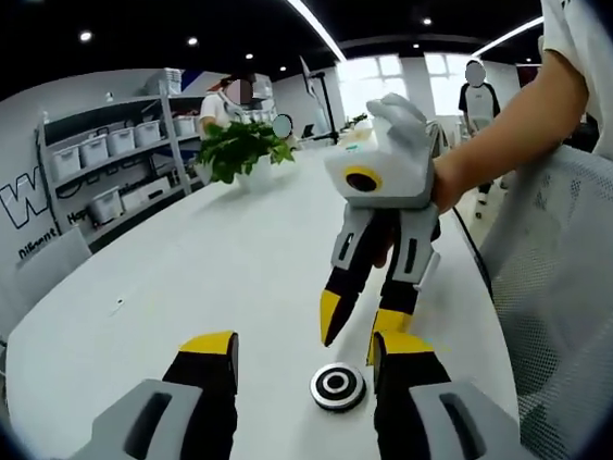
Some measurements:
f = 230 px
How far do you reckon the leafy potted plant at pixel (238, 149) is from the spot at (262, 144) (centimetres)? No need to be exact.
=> approx. 9 centimetres
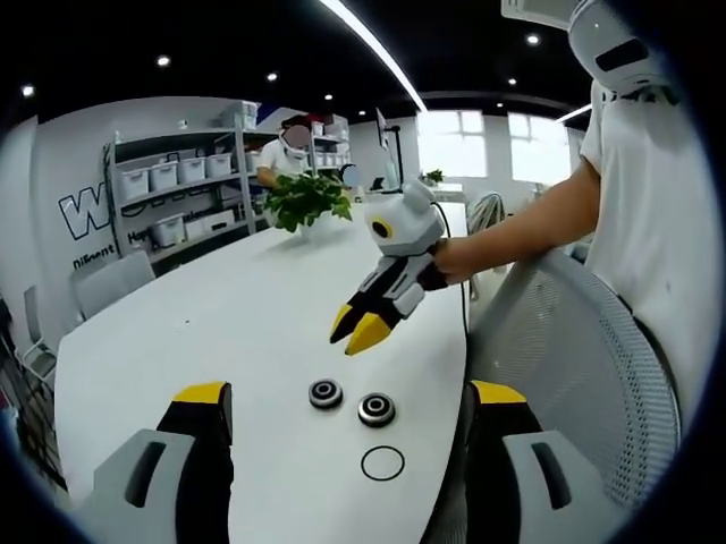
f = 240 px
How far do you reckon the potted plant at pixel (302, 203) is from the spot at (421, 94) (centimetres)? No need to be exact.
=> approx. 487 centimetres
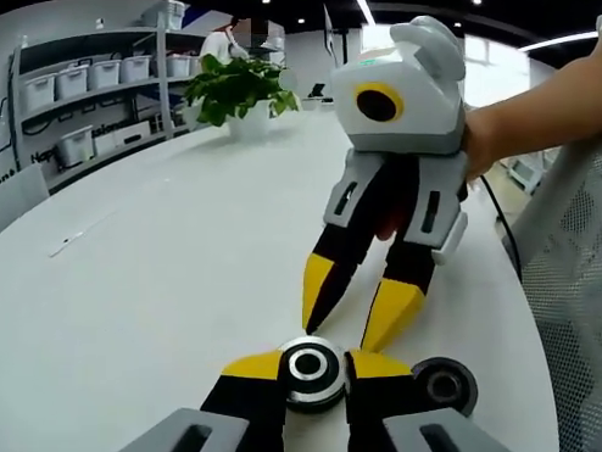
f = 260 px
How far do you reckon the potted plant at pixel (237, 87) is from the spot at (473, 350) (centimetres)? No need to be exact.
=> approx. 81 centimetres
